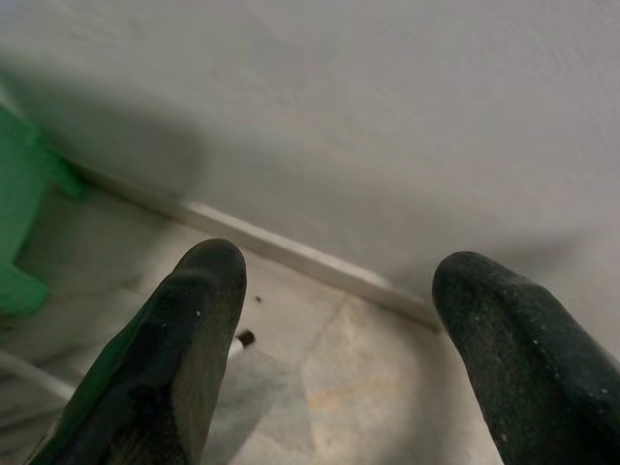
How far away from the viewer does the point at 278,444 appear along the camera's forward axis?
656 mm

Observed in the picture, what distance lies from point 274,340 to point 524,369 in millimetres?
700

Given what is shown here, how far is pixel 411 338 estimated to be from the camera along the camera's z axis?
2.429ft

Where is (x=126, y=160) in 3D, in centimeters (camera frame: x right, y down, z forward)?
(-35.6, -13.9, 75.8)

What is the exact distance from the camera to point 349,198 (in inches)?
20.97

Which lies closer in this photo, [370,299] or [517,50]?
[517,50]

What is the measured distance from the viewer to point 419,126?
0.387 metres

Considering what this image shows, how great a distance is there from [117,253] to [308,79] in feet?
2.068

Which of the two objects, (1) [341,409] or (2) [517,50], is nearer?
(2) [517,50]

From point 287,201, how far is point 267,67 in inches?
9.57

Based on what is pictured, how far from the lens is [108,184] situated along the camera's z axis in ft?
2.776

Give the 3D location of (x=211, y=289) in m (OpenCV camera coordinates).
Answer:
(-0.019, 0.011, 0.077)

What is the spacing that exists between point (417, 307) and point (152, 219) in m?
0.578

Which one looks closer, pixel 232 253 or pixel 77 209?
pixel 232 253

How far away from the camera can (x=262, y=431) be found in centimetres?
66.4

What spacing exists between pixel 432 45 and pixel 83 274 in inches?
31.73

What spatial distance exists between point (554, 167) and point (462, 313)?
0.341m

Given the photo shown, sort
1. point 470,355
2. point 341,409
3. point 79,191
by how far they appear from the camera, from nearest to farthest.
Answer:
point 470,355, point 341,409, point 79,191

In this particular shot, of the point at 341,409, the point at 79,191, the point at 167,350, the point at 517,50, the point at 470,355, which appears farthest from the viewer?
the point at 79,191

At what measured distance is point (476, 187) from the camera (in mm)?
422

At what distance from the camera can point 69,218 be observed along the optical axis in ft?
2.815

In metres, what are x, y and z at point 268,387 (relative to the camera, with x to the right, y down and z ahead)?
(-0.077, 0.271, 0.697)

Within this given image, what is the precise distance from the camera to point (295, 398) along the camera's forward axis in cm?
68.9
